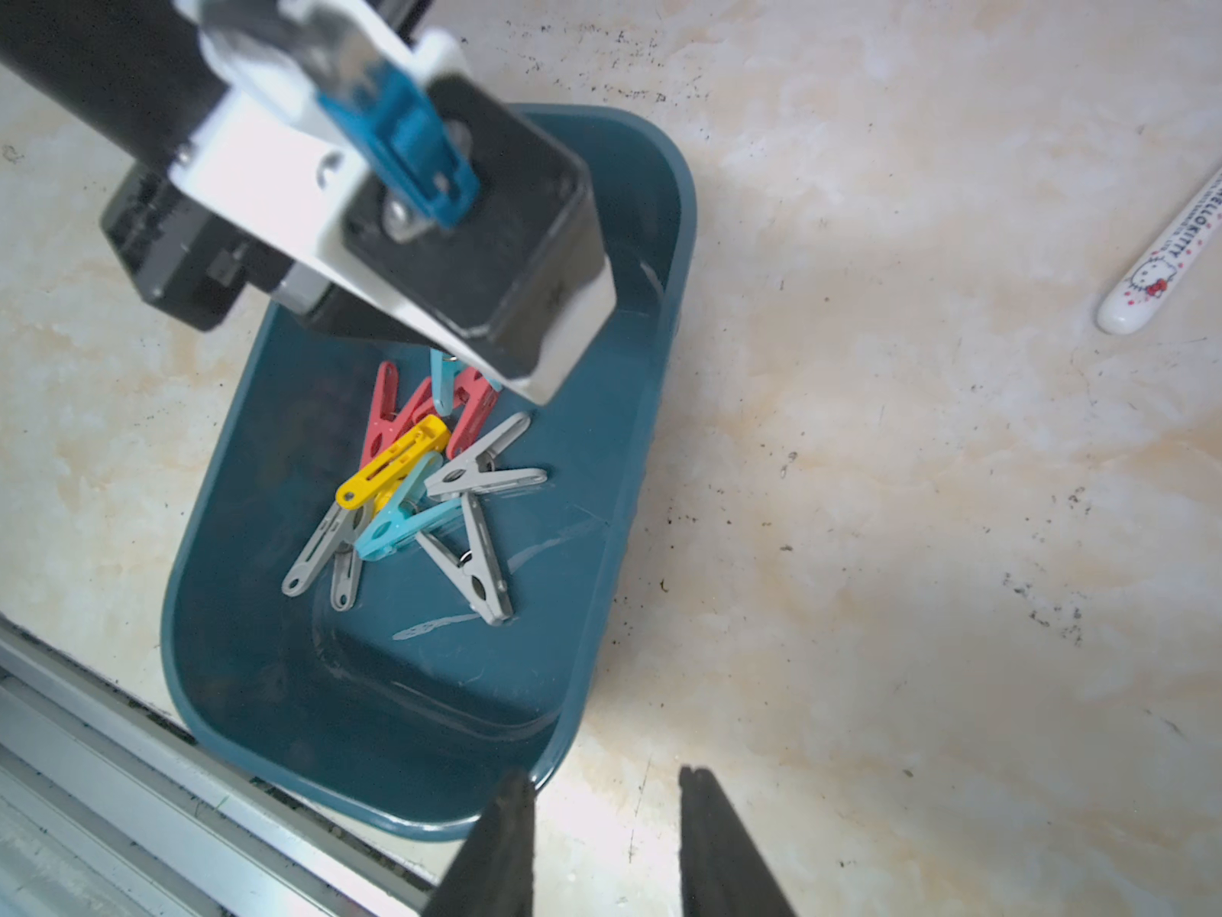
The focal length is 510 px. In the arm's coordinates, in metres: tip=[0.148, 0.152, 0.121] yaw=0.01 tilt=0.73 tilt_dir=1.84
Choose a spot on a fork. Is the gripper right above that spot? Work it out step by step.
Fork: at (1194, 223)
Where the gripper would land: (678, 685)
Error right in the image ≈ 0.193 m
Error up in the image ≈ 0.157 m
Image right, in the arm's axes = (cos(yaw), sin(yaw)) = (cos(0.01), sin(0.01)) = (1.000, 0.010)
Image up, in the arm's axes = (-sin(yaw), cos(yaw)) = (-0.010, 1.000)
Move = error right * image right + error up * image up = 0.193 * (1.000, 0.010) + 0.157 * (-0.010, 1.000) = (0.191, 0.159) m
Target = tip + move = (0.148, 0.152) + (0.191, 0.159) = (0.339, 0.311) m
Distance to move = sqrt(0.191^2 + 0.159^2) = 0.249 m
Lined up (within 0.02 m)? 0.249 >= 0.02, so no
